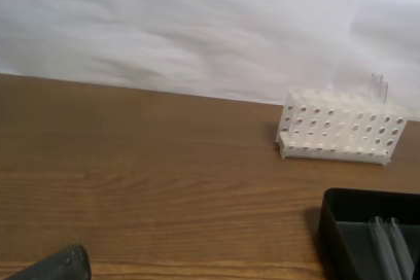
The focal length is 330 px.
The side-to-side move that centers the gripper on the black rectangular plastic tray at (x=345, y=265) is 7.9 cm to the right.
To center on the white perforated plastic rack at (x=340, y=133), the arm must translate right.
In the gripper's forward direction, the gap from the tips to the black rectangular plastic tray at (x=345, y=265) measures 16.1 cm.
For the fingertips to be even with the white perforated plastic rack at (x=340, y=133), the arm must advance 39.4 cm.
